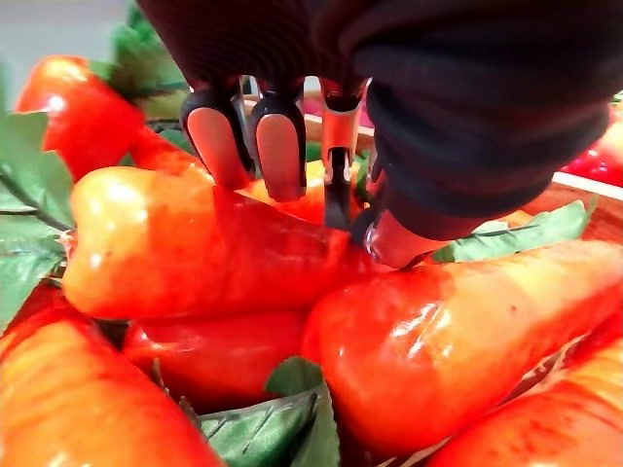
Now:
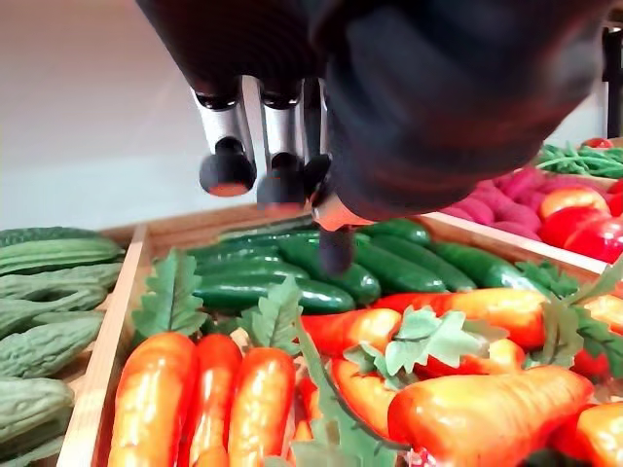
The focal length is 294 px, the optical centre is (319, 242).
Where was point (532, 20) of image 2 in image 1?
on the gripper
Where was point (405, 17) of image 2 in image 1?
on the gripper
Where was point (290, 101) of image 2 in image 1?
moved
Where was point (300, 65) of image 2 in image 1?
on the gripper
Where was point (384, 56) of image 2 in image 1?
on the gripper
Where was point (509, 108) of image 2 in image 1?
on the gripper
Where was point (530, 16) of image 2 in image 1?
on the gripper
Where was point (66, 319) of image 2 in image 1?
out of view
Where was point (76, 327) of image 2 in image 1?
out of view
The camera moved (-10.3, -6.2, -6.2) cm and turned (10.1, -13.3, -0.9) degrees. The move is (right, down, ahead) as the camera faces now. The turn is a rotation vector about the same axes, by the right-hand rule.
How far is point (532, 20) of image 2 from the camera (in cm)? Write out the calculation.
Match in image 1: it moves with the camera, so can't triangulate
Estimated depth ≈ 4.3 cm
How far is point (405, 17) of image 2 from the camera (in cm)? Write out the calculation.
Match in image 1: it moves with the camera, so can't triangulate
Estimated depth ≈ 5.0 cm
